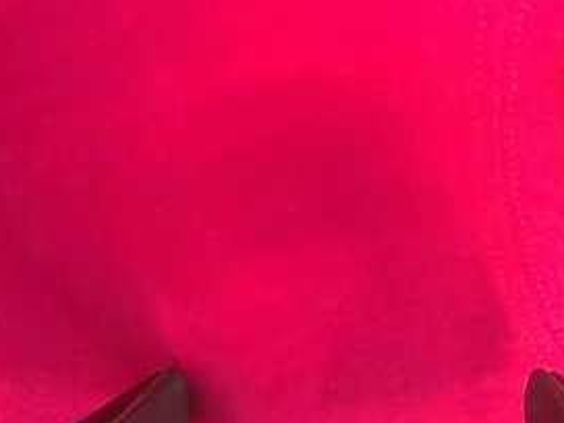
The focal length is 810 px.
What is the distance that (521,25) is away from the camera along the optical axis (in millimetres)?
139

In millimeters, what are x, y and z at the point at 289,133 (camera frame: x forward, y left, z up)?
(139, -1, 13)

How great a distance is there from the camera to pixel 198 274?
144mm

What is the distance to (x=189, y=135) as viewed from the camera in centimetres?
13.7

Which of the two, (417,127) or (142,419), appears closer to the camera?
(142,419)

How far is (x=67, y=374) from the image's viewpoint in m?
0.146

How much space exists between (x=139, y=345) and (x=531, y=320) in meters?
0.075

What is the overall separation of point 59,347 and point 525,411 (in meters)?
0.086

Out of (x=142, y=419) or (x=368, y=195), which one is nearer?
(x=142, y=419)

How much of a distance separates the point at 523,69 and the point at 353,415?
2.81 inches

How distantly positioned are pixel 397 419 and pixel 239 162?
5.9 centimetres

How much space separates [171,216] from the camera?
140mm

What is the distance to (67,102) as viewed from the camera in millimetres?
134

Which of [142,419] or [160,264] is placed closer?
[142,419]

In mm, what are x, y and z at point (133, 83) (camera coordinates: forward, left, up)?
(134, 23, 20)

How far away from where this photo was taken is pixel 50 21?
0.130 metres

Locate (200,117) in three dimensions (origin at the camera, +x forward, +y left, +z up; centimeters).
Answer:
(13.7, 1.3, 1.5)

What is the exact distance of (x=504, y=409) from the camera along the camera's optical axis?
6.27 inches

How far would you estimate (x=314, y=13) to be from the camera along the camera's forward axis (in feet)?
0.441

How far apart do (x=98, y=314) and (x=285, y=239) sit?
0.115ft

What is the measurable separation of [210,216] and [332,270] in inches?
0.95
